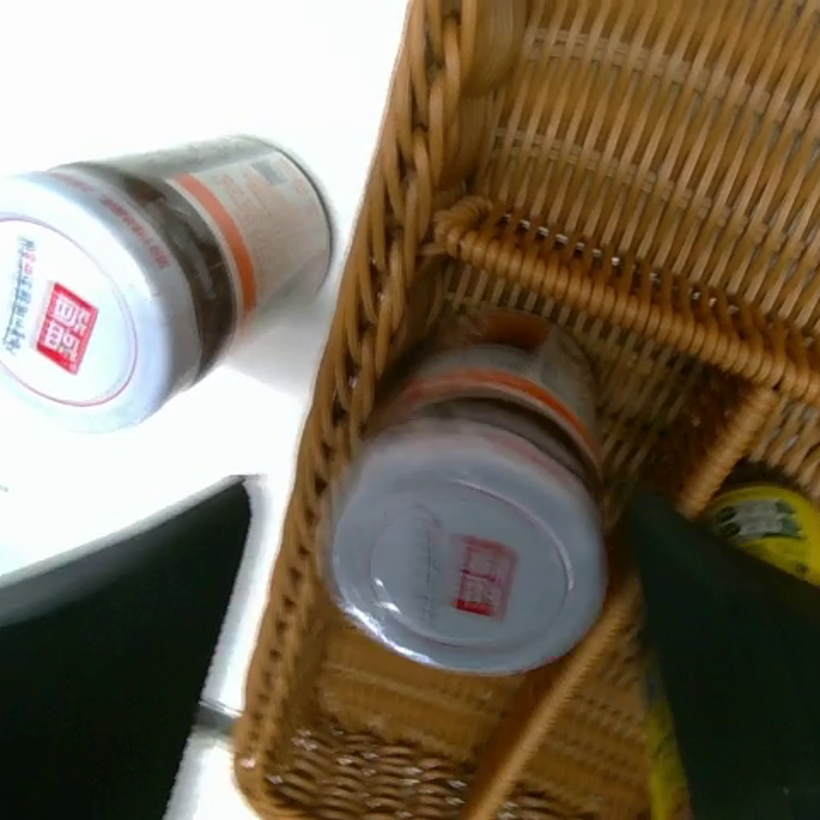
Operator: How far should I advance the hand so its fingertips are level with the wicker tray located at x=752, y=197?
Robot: In the gripper's forward direction, the gap from the tips to the wicker tray located at x=752, y=197 measures 88 mm.
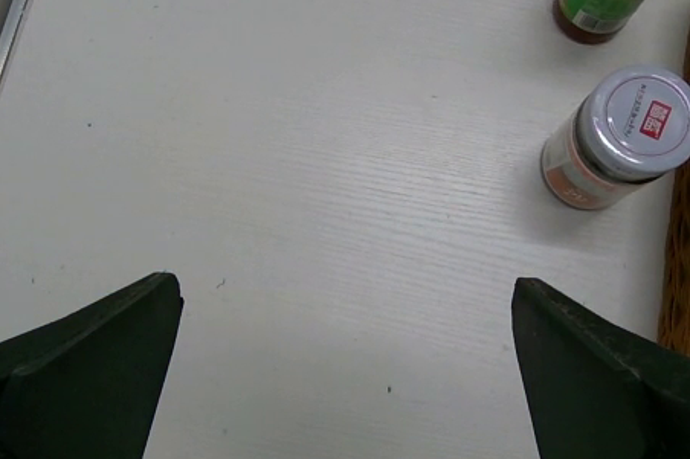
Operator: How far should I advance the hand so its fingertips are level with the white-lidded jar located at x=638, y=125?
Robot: In the gripper's forward direction, the gap from the tips to the white-lidded jar located at x=638, y=125 measures 159 mm.
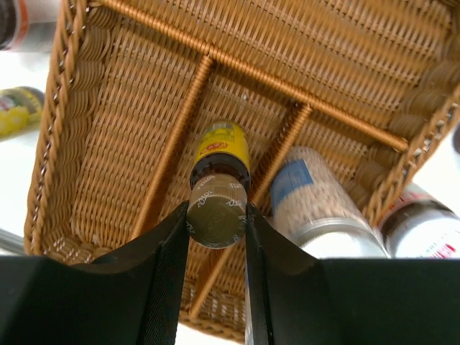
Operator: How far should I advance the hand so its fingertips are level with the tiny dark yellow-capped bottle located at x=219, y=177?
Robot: In the gripper's forward direction, the gap from the tips to the tiny dark yellow-capped bottle located at x=219, y=177 measures 10 mm.
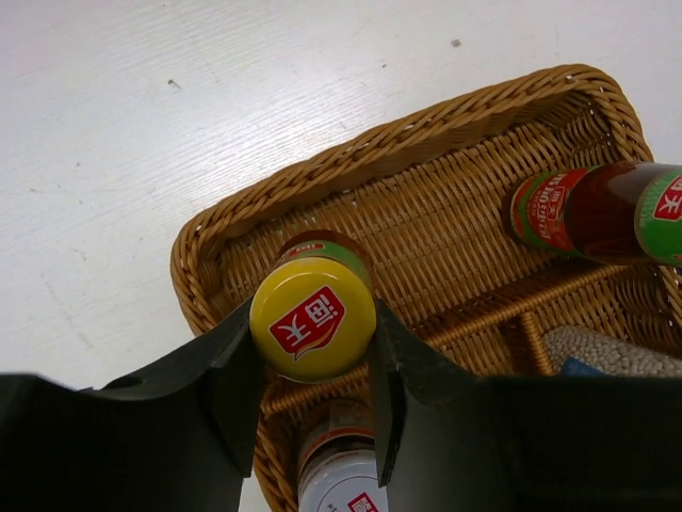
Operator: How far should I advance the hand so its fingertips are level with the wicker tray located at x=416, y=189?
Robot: In the gripper's forward direction, the gap from the tips to the wicker tray located at x=416, y=189 measures 148 mm.
